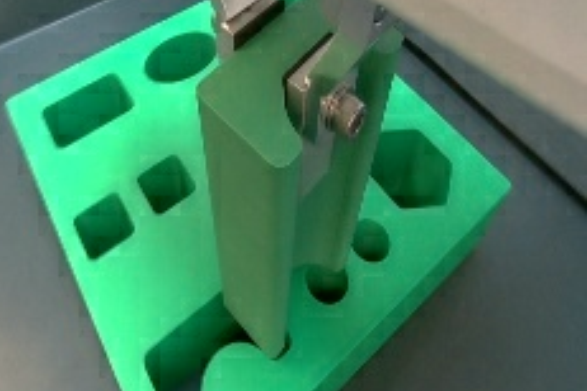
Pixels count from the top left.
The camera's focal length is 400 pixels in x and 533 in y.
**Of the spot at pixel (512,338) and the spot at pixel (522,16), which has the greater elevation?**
The spot at pixel (522,16)

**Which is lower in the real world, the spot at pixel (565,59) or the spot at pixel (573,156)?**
The spot at pixel (573,156)

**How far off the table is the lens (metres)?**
0.227 meters

